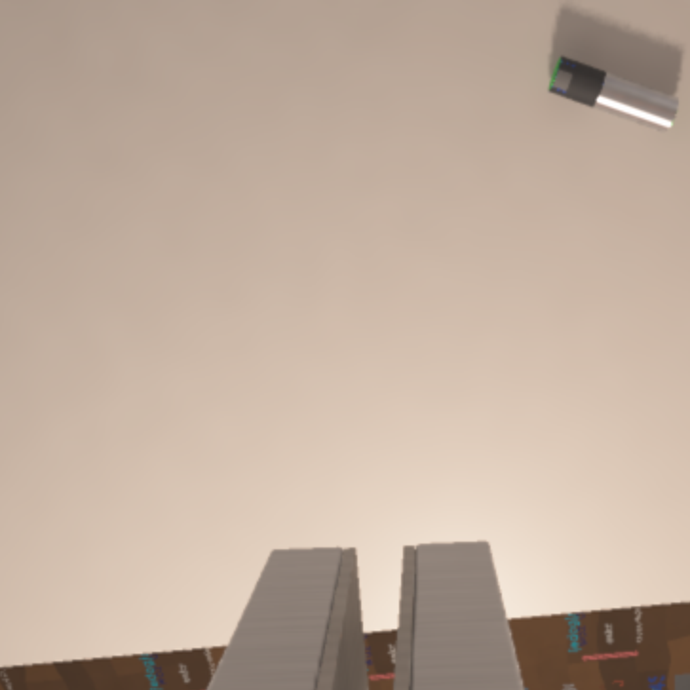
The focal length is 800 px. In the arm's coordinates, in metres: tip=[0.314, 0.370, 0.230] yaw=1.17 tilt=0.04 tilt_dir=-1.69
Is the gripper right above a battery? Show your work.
Battery: at (613, 94)
Spot straight below the gripper: (442, 243)
Error right in the image ~ 0.069 m
Error up in the image ~ 0.060 m
Image right, in the arm's axes = (cos(yaw), sin(yaw)) = (cos(1.17), sin(1.17)) = (0.390, 0.921)
Image up, in the arm's axes = (-sin(yaw), cos(yaw)) = (-0.921, 0.390)
Move = error right * image right + error up * image up = 0.069 * (0.390, 0.921) + 0.060 * (-0.921, 0.390) = (-0.028, 0.087) m
Target = tip + move = (0.314, 0.370) + (-0.028, 0.087) = (0.286, 0.457) m
Distance to move = sqrt((-0.028)**2 + 0.087**2) = 0.091 m
Lined up (within 0.02 m)? 0.091 >= 0.02, so no
